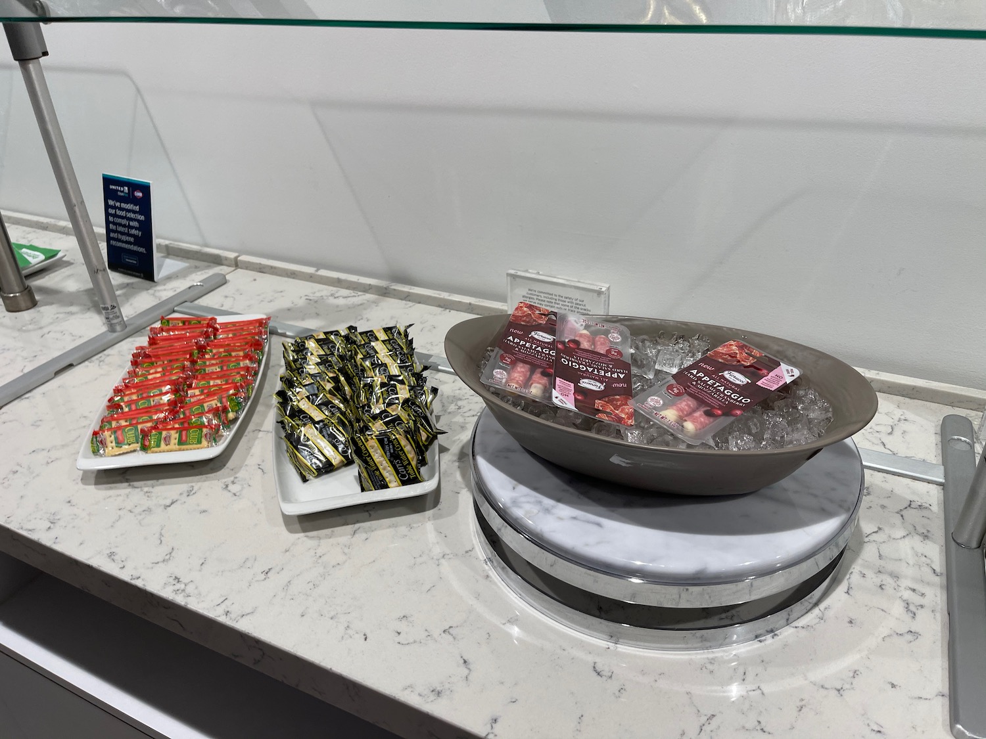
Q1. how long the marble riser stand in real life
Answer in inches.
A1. 13.4

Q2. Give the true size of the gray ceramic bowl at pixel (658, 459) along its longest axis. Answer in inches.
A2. 15.0

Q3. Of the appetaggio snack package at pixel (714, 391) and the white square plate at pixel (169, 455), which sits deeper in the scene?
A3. white square plate

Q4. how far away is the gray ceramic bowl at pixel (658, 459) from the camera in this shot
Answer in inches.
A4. 30.9

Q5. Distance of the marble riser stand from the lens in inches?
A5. 31.8

